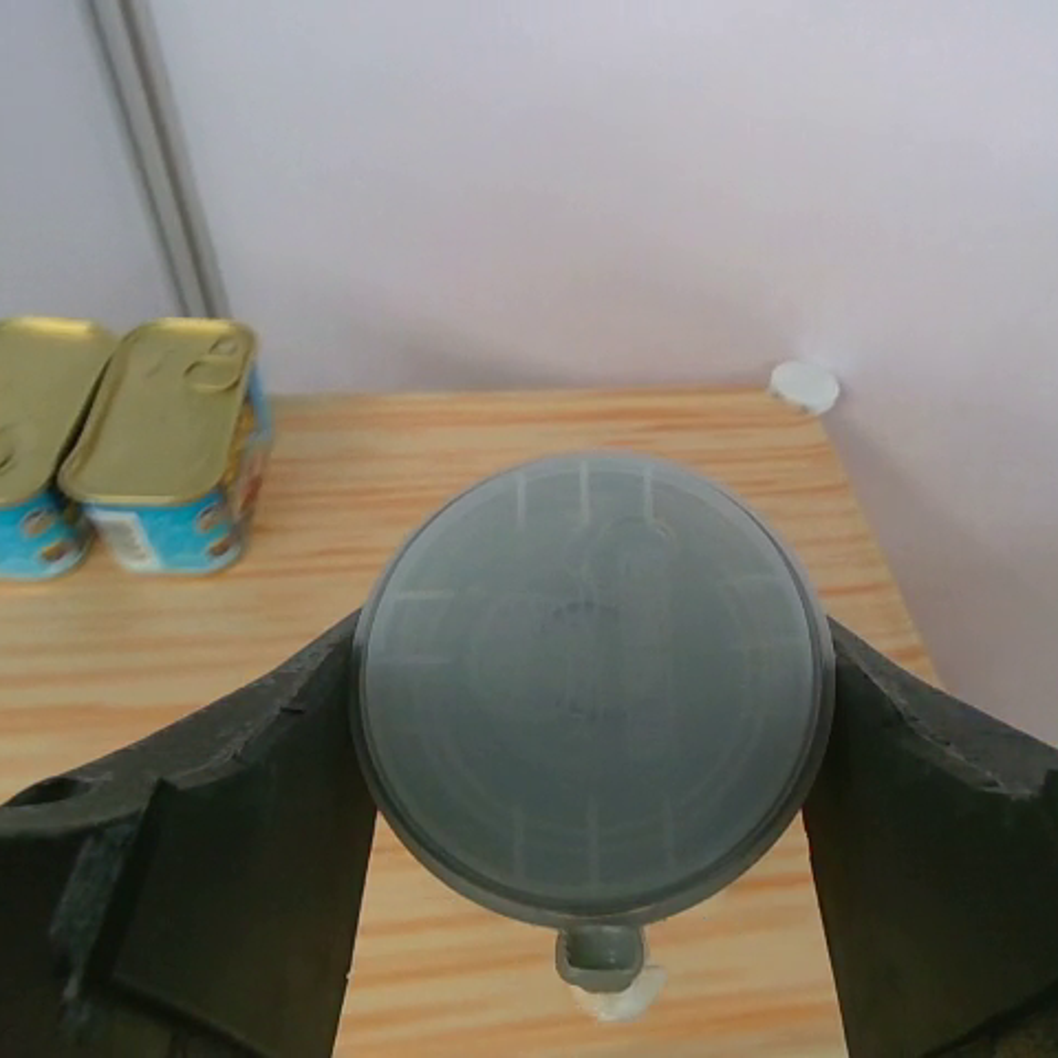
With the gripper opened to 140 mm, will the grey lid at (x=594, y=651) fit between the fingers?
Yes.
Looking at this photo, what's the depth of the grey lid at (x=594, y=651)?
Maybe 4.5 in.
